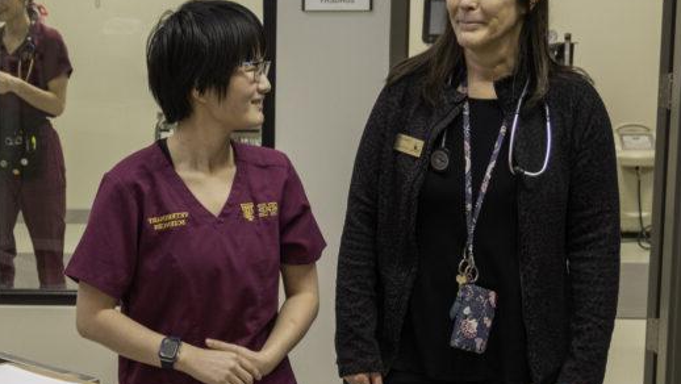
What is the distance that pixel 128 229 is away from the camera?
4.55 feet

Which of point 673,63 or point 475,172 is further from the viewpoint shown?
point 673,63

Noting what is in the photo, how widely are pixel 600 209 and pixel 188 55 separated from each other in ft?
2.49

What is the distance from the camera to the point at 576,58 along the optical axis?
22.1ft

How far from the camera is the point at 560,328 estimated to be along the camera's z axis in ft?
5.26

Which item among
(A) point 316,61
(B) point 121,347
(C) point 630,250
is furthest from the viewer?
(C) point 630,250

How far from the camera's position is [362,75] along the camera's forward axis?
2.88 metres

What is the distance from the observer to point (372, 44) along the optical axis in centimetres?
287

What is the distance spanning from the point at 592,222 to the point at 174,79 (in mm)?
766

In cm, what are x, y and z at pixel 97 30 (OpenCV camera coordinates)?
(-86, -57, 314)

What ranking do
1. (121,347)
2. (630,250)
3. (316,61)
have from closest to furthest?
(121,347), (316,61), (630,250)

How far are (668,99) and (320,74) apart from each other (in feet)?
3.74

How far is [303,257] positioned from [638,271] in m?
4.69

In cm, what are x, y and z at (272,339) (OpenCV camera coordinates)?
(-11, 24, 145)

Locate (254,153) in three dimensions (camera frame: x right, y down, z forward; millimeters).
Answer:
(-147, -66, 1522)

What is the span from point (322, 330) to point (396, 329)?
139cm

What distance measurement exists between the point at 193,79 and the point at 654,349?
2188 mm

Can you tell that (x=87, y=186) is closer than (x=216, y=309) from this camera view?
No

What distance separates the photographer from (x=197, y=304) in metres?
1.40

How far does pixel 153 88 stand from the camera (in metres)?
1.45

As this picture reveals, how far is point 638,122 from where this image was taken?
671cm

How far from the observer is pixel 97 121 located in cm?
321
